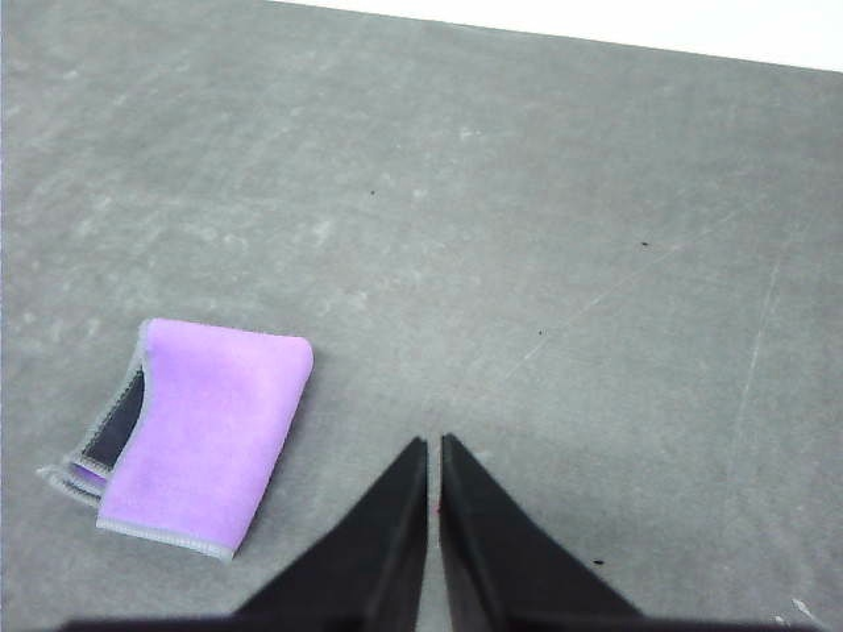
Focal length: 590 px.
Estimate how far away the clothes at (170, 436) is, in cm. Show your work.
Physical span ≈ 12.4 cm
Opposite edges: (131, 535), (215, 327)
Span in the image = √((215 - 131)² + (535 - 327)²) = 224 px
Depth = focal length · physical span / span in the image = 590 · 12.4 / 224 = 32.7 cm
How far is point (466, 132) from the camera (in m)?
0.552
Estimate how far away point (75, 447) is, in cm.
37.0
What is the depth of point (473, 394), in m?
0.385
